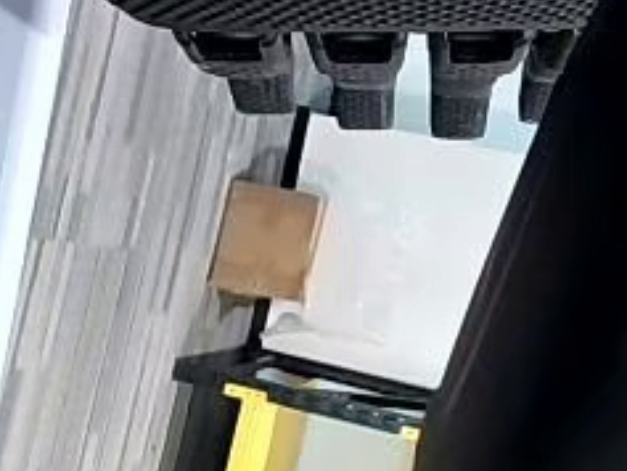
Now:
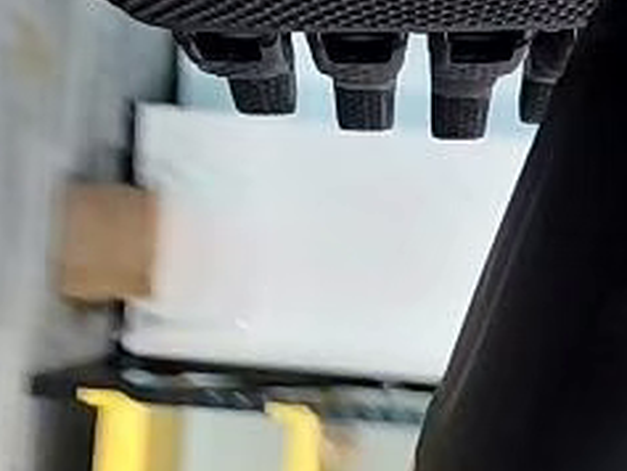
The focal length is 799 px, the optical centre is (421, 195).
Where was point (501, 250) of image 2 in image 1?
on the gripper
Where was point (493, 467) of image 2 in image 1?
on the gripper
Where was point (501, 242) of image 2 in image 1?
on the gripper
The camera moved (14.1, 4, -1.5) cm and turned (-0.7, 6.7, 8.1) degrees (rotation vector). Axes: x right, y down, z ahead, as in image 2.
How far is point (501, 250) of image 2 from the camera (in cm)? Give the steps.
Same point in image 1: it moves with the camera, so can't triangulate
Estimated depth ≈ 7.5 cm
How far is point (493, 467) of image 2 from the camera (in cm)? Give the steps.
Same point in image 1: it moves with the camera, so can't triangulate
Estimated depth ≈ 7.6 cm
